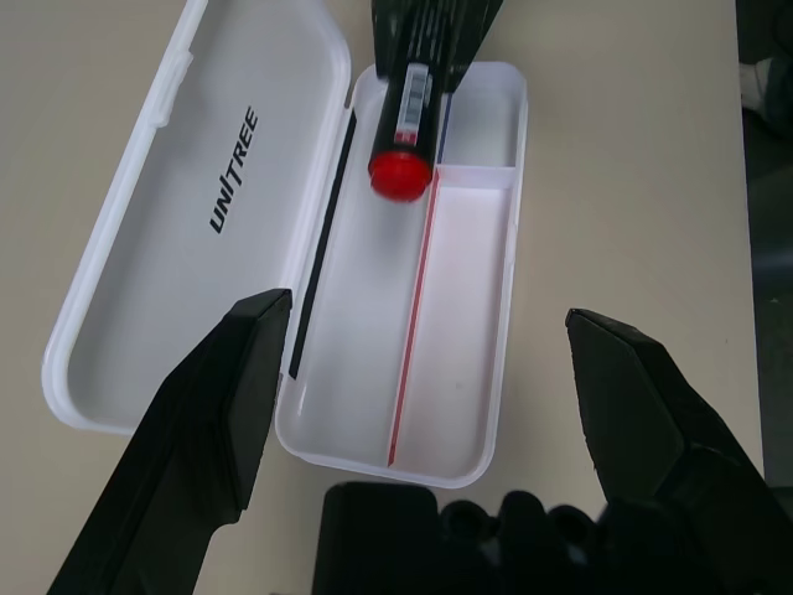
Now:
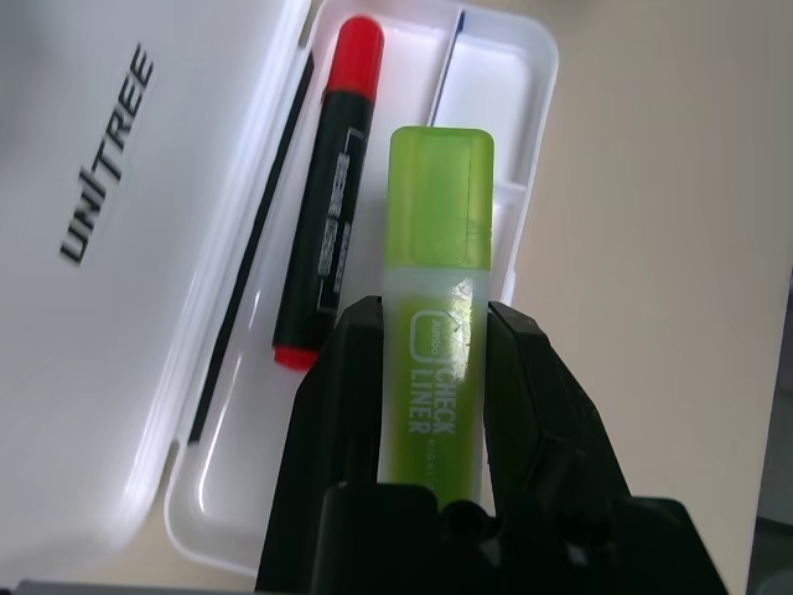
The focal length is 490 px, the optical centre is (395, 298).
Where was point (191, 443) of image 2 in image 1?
[290, 377]
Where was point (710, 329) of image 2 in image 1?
[679, 250]
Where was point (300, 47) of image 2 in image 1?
[345, 107]
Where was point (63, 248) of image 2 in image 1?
[211, 222]
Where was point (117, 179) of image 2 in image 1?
[239, 183]
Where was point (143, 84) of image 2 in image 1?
[252, 128]
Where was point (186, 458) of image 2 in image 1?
[287, 387]
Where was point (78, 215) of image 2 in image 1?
[219, 202]
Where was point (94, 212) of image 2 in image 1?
[227, 202]
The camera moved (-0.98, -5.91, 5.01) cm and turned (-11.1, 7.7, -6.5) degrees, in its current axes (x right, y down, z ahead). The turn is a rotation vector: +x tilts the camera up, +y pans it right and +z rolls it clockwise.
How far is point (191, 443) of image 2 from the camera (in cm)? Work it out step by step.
Same point in image 1: (290, 377)
Lens distortion: small
Without the rotation = (290, 377) rotated by (11.1, -7.7, 6.5) degrees = (217, 266)
Parallax in y = 266 - 443 = -177 px
Pixels from centre = 266 - 298 = -32 px
Depth = (focal length × move down - pixels from centre × move ahead) / parallax = (490 × (-5.91) - (-32) × 5.01) / (-177) = (-2895.9 - (-160.32)) / (-177) = -2735.58 / (-177) = 15.5 cm
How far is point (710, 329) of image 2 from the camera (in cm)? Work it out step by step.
Same point in image 1: (679, 250)
Lens distortion: small
Without the rotation = (679, 250) rotated by (11.1, -7.7, 6.5) degrees = (613, 186)
Parallax in y = 186 - 329 = -143 px
Pixels from centre = 186 - 298 = -112 px
Depth = (focal length × move down - pixels from centre × move ahead) / parallax = (490 × (-5.91) - (-112) × 5.01) / (-143) = (-2895.9 - (-561.12)) / (-143) = -2334.78 / (-143) = 16.3 cm
